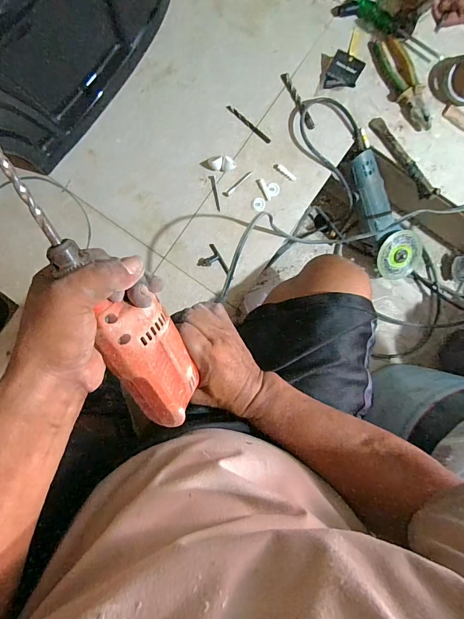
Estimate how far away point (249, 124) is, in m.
0.653
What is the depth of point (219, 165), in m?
0.631
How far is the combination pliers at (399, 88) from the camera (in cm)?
64.3
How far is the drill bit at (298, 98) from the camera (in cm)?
65.5
